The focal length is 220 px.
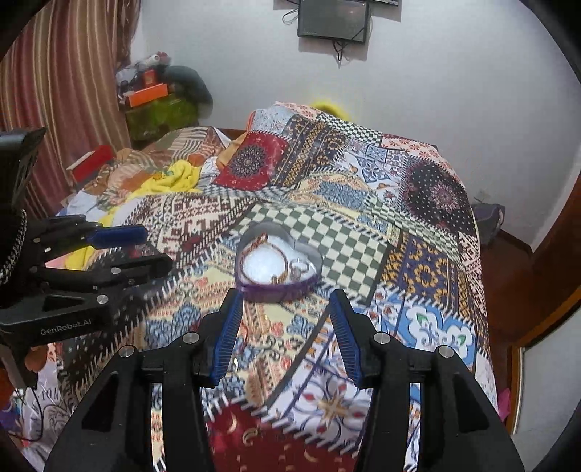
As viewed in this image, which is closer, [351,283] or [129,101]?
[351,283]

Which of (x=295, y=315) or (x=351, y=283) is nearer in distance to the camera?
(x=295, y=315)

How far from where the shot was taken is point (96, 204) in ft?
1.943

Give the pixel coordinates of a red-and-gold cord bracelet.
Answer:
(279, 254)

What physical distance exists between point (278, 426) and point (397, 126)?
147.9cm

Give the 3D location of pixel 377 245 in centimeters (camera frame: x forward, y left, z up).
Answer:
(29.5, -13.1, -0.8)

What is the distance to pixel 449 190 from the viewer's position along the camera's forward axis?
507 mm

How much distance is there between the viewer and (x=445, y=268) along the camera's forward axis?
286 mm

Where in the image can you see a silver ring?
(301,267)

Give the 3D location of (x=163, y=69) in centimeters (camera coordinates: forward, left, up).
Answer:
(104.6, 82.3, 117.5)

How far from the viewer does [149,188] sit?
20.71 inches

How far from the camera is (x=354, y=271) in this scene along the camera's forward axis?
27.2 centimetres

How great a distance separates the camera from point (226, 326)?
87mm

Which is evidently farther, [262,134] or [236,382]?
[262,134]

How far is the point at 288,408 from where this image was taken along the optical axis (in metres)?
0.150

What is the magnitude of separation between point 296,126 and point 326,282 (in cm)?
51.6

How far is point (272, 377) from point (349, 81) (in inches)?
56.45

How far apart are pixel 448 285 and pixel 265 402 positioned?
285 millimetres

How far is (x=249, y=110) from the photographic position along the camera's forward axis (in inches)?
55.84
